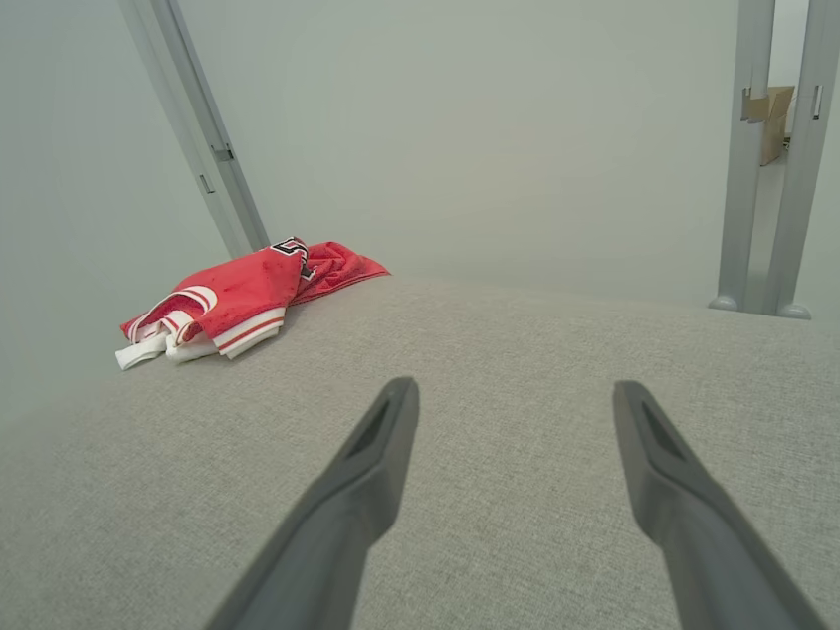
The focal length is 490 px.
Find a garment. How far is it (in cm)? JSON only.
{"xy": [221, 314], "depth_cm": 43.5}
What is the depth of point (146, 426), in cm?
38.0
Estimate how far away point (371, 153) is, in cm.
86.2
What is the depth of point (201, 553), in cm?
26.5
